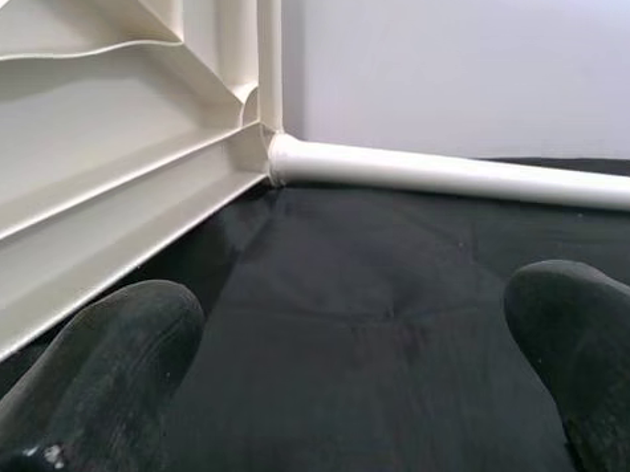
Operator: Please determine how far apart the surface at (345, 297) and the surface at (226, 235) are.
a: 7.1 inches b: 4.4 inches
Robot: b
Operator: Is the surface at (421, 414) nearer to the point the photo was taken from than the surface at (96, 455)?
a: No b: Yes
Robot: a
Operator: Determine the distance from the surface at (96, 455) to the surface at (596, 302).
a: 2.8 inches b: 4.4 inches c: 6.7 inches
Robot: a
Operator: I'd like the distance from the camera to the surface at (305, 94).
a: 10.7 inches b: 22.6 inches c: 15.5 inches
Robot: b
Operator: i need the depth for the surface at (596, 302)
a: 5.6 inches b: 3.2 inches c: 9.8 inches
Robot: b
Operator: What's the range from the camera to the surface at (226, 235)?
a: 14.3 inches b: 5.8 inches c: 9.1 inches
Robot: a
